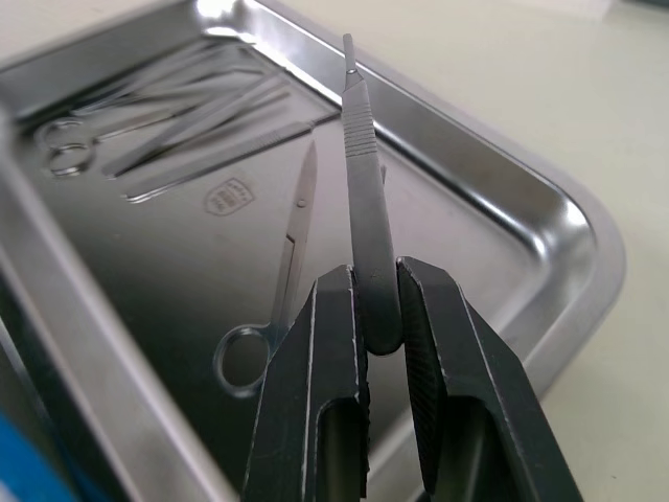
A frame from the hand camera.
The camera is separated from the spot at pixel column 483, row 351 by 6.4 cm.
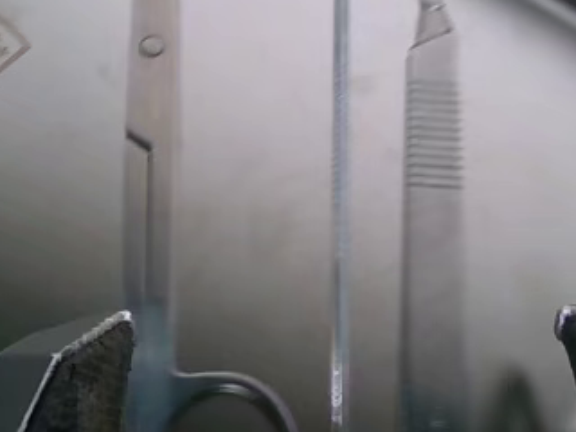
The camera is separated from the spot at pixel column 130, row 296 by 11.4 cm.
